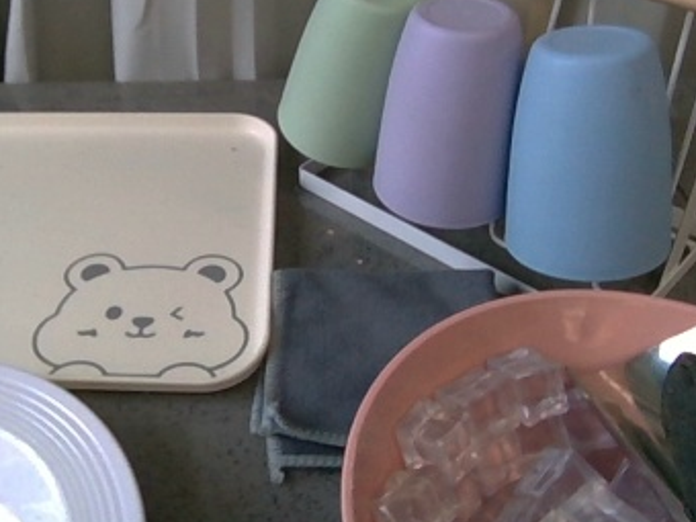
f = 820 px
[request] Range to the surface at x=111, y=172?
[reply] approximately 55cm
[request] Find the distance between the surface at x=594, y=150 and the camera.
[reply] approximately 37cm
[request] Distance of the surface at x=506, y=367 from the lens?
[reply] approximately 32cm
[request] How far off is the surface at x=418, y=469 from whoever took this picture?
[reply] approximately 30cm
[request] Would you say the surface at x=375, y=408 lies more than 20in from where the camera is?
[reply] no
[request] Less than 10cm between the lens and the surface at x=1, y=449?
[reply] no
